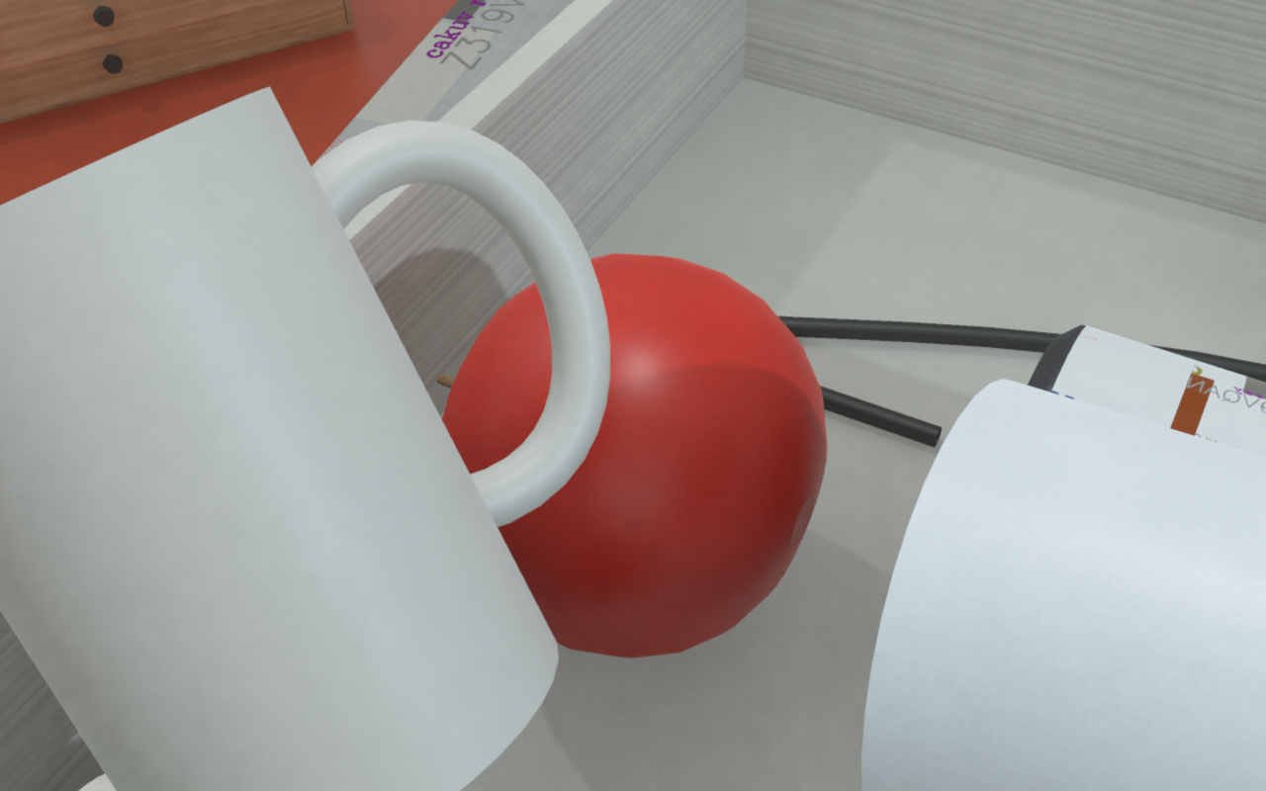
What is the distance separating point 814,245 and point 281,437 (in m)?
0.254

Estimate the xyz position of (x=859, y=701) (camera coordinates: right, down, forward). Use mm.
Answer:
(49, 66, 300)

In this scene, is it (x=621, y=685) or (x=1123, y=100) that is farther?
(x=1123, y=100)

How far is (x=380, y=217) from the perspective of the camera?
307mm

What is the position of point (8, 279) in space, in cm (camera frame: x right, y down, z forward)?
(-7.5, -1.4, 16.9)

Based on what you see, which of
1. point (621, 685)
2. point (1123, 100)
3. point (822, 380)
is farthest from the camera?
point (1123, 100)

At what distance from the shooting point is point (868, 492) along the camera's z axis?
1.124 feet

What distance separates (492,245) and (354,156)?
0.142 metres

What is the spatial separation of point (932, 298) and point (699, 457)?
0.161 metres

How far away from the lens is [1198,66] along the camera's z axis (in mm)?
396

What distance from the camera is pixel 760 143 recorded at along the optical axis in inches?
17.64

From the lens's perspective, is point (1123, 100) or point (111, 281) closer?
point (111, 281)

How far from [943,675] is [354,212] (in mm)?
111

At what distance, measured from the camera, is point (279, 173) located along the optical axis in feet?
0.626

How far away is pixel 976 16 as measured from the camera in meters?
0.420

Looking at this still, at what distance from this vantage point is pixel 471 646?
20.1 centimetres

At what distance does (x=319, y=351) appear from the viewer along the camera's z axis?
18.8cm

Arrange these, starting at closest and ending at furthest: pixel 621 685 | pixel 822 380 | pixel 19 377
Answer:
pixel 19 377
pixel 621 685
pixel 822 380

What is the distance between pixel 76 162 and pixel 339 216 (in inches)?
75.74

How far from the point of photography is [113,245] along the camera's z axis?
17.1cm

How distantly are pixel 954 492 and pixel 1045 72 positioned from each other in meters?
0.264

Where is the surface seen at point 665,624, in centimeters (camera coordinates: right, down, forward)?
(0.6, 4.4, 26.8)

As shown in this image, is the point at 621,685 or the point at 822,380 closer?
the point at 621,685
